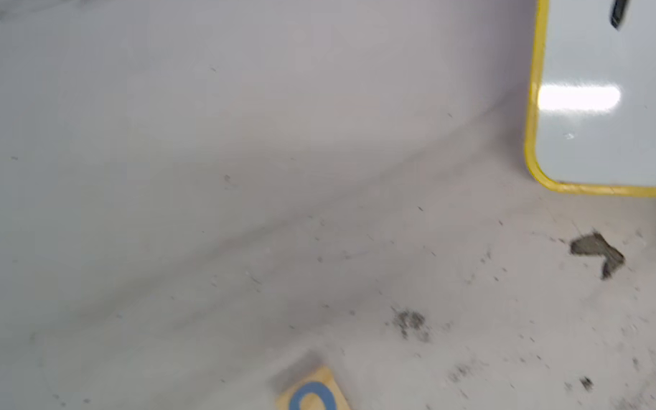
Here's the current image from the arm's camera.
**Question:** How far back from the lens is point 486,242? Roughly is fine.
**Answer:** The camera is 28 cm from point 486,242.

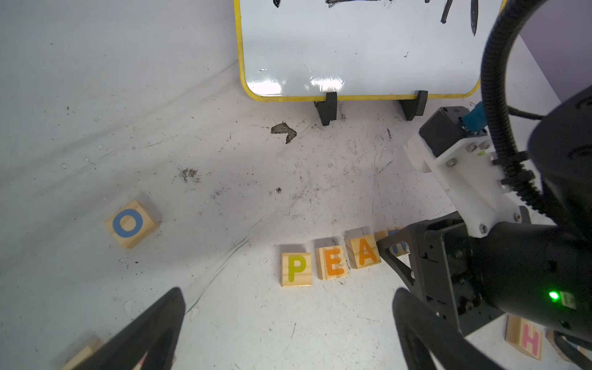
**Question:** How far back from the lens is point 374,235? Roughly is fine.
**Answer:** The camera is 25 cm from point 374,235.

